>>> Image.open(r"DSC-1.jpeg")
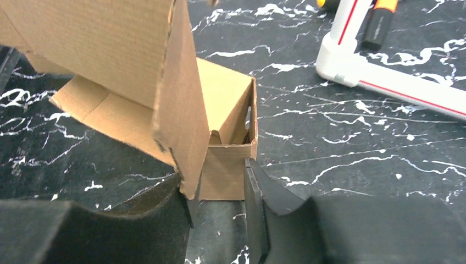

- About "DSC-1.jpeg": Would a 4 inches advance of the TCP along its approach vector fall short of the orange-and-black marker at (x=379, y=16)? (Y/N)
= Y.
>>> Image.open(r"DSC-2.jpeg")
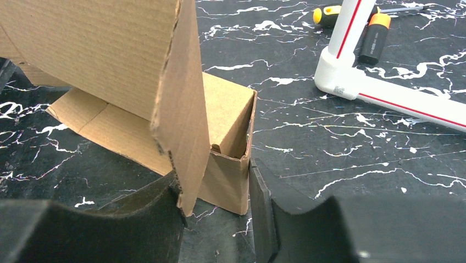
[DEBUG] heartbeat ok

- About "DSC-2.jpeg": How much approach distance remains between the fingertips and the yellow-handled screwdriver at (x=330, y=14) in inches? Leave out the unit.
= 10.4
